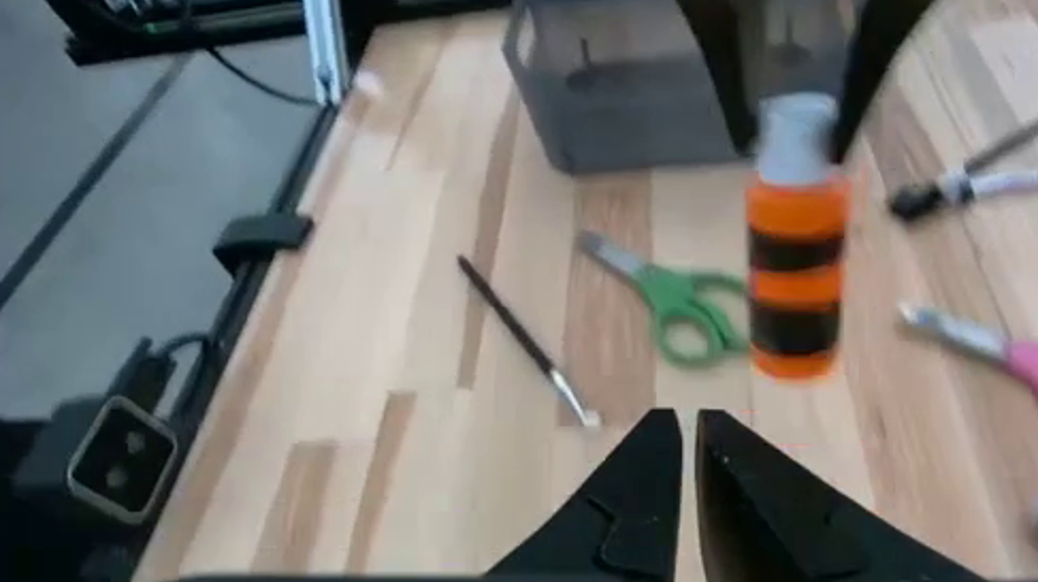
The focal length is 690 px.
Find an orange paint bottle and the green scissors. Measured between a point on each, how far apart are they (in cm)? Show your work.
Orange paint bottle: pixel (800, 188), depth ≈ 21.6 cm
Green scissors: pixel (672, 291), depth ≈ 35.6 cm
Difference in the image plane ≈ 4.0 cm
Depth difference = 35.6 - 21.6 = 14.0 cm
Total distance = √(difference in the image plane² + depth difference²) = √(4.0² + 14.0²) = 14.6 cm
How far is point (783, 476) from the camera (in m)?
0.080
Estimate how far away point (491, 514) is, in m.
0.298
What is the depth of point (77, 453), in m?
0.281
